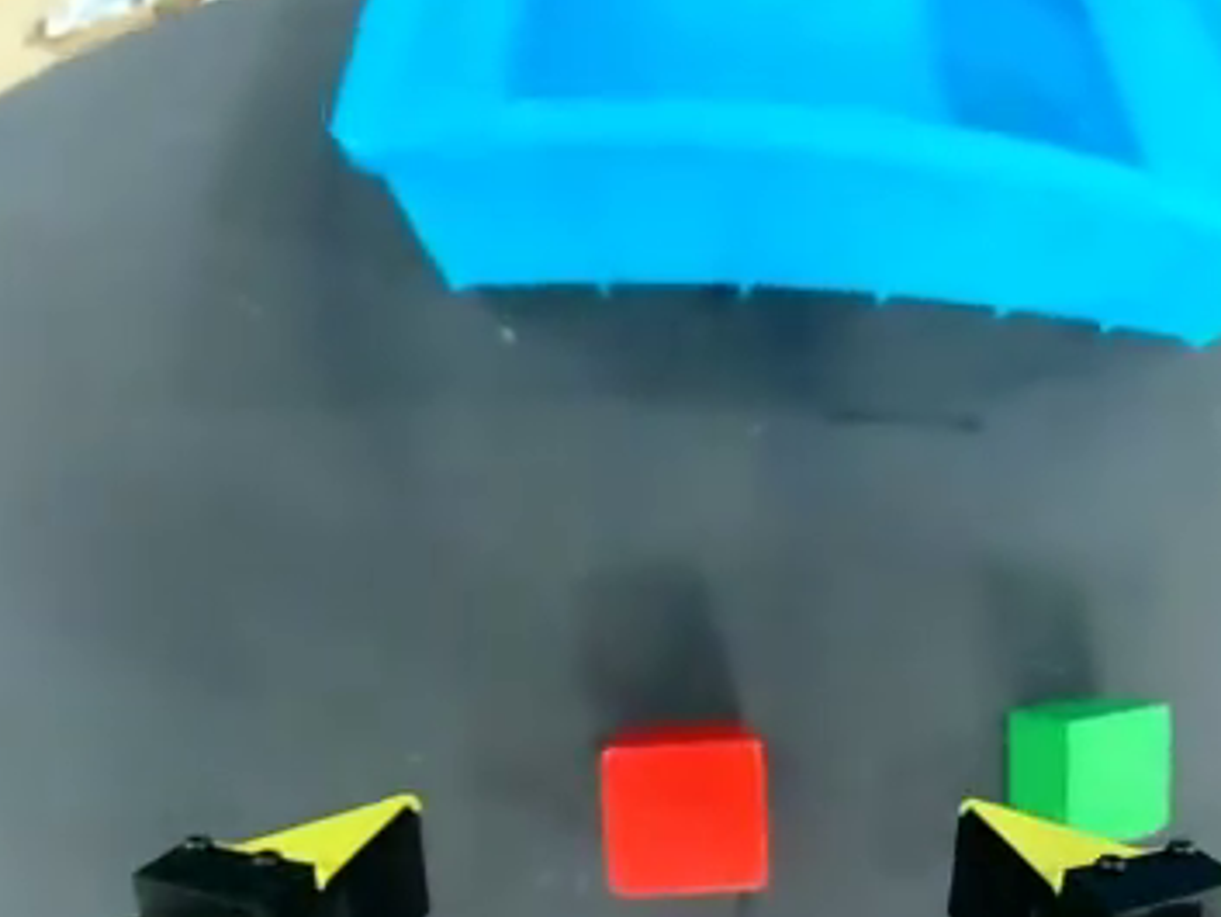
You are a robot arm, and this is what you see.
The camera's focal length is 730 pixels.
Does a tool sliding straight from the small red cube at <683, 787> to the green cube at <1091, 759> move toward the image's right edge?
yes
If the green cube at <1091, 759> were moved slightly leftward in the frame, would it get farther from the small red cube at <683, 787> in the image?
no
